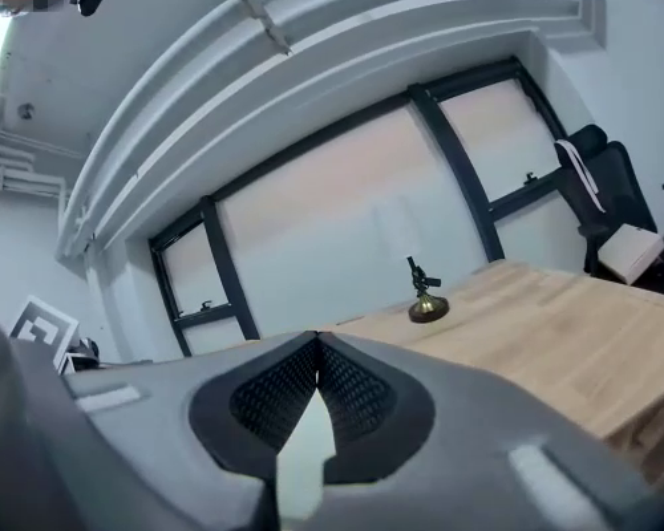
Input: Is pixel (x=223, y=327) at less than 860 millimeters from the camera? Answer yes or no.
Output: no
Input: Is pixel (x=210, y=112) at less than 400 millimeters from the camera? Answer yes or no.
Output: no
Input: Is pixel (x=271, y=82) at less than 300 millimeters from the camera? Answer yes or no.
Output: no
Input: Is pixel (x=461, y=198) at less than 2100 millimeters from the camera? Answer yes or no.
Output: yes
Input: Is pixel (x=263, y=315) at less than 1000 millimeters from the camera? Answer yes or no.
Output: no
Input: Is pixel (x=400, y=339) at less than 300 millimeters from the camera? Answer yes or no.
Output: no
